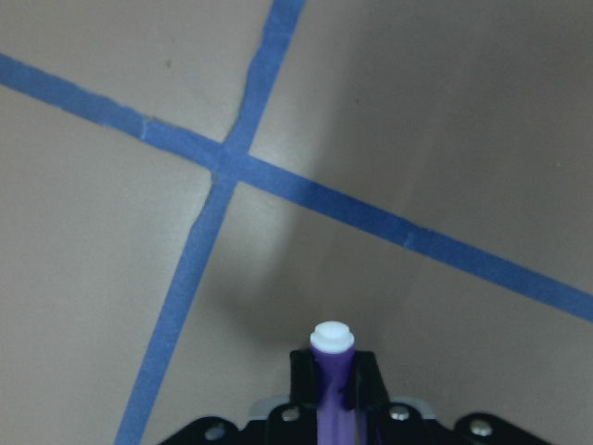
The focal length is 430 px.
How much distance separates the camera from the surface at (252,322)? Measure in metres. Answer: 0.166 metres
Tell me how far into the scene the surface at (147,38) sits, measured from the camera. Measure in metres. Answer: 0.145 metres
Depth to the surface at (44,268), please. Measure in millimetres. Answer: 162 millimetres
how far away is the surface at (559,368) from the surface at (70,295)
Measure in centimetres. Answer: 19.3 centimetres
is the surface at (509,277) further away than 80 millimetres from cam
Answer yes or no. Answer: yes
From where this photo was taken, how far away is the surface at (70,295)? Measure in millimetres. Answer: 164 millimetres
